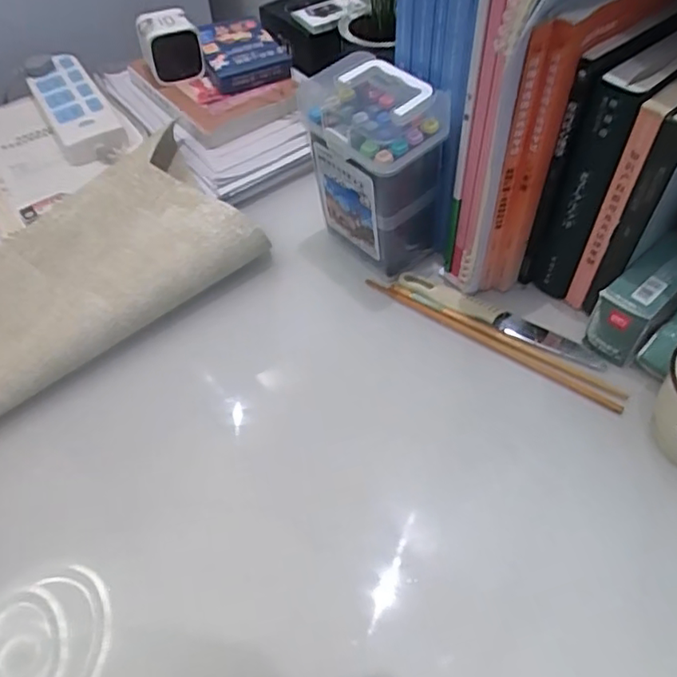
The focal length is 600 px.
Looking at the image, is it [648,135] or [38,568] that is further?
[38,568]

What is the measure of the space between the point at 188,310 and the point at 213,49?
0.378 metres

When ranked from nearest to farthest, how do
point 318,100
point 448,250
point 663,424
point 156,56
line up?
point 663,424 → point 318,100 → point 448,250 → point 156,56

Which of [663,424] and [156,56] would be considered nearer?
[663,424]

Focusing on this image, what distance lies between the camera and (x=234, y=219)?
0.589 m

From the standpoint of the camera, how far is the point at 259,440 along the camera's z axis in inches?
21.80

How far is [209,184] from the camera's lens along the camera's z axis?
2.181 feet

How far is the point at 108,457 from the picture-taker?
0.541 meters

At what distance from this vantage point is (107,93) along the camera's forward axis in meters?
0.828

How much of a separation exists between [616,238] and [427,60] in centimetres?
21.7

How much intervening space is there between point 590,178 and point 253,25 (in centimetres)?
52.1

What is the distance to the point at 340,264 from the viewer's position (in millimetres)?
615

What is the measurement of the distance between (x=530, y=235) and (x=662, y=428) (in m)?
0.200

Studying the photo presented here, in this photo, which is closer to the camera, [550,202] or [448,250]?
[550,202]

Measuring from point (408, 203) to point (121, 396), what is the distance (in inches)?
12.31

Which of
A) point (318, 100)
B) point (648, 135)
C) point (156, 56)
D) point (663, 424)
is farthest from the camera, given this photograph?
point (156, 56)

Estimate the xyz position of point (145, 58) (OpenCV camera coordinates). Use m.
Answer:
(-0.248, -0.360, 0.771)

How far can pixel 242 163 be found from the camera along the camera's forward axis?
69.1cm

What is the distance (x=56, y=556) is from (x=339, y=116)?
454 mm

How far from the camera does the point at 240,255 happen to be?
1.940 ft

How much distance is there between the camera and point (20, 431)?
1.716 feet

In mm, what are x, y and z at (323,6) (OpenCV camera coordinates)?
(-19, -428, 774)

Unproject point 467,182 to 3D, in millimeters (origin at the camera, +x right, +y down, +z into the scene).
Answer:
(113, -136, 523)
